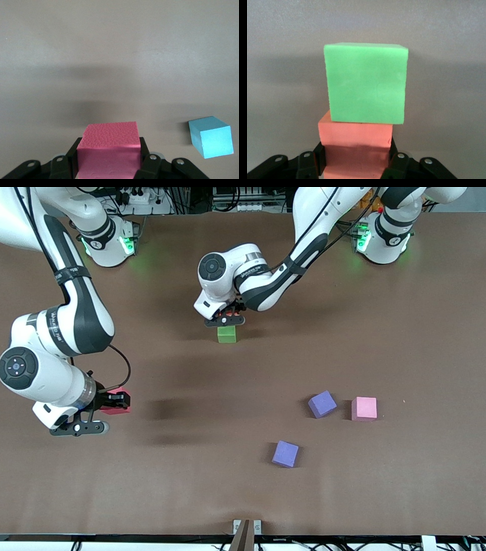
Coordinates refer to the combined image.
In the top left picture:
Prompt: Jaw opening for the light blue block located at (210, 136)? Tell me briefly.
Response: About 80 mm.

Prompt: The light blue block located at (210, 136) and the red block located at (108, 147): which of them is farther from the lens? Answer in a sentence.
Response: The light blue block is the more distant one.

